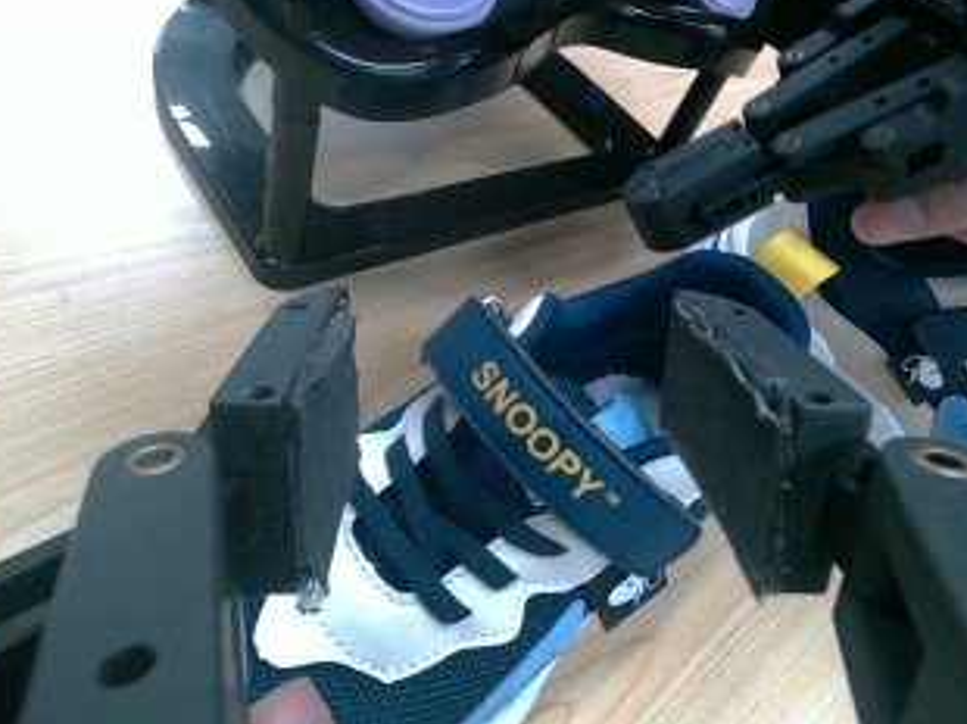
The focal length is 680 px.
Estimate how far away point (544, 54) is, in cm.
25.8
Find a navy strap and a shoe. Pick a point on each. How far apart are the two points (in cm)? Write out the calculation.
Navy strap: pixel (566, 463), depth ≈ 15.8 cm
Shoe: pixel (525, 510), depth ≈ 17.0 cm
Gap in the image plane ≈ 1.6 cm
Depth gap = 17.0 - 15.8 = 1.2 cm
Straight-line distance = sqrt(gap in the image plane^2 + depth gap^2) = sqrt(1.6^2 + 1.2^2) = 2.0 cm
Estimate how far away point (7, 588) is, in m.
0.068
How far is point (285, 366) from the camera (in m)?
0.083
